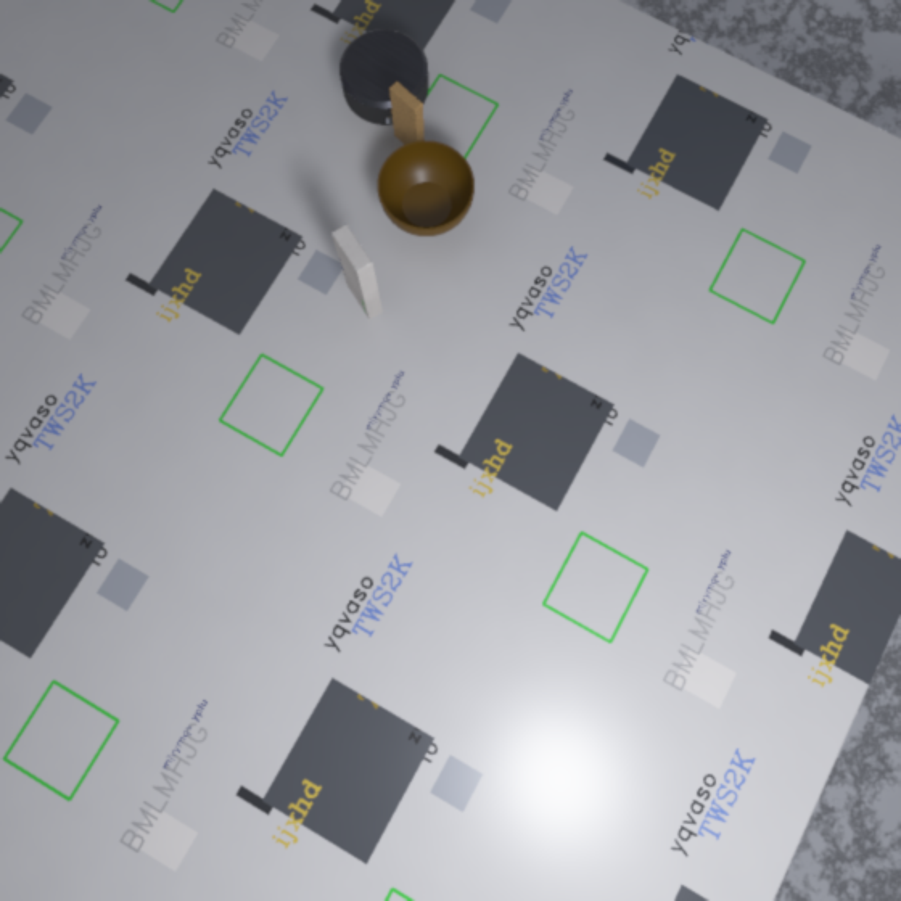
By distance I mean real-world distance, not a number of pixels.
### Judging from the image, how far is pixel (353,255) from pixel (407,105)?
169 millimetres

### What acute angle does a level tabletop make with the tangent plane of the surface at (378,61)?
0°

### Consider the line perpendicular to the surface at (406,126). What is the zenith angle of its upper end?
90°

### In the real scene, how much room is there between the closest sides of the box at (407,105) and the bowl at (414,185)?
9 millimetres

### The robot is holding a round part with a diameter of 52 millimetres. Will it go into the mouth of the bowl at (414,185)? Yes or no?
yes

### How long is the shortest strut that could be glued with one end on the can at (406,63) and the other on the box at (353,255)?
158 millimetres

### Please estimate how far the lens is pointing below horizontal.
79°

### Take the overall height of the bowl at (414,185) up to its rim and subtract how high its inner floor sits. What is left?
36 millimetres

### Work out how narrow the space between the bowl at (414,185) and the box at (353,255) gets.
51 millimetres

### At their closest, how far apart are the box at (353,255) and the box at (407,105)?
137 millimetres

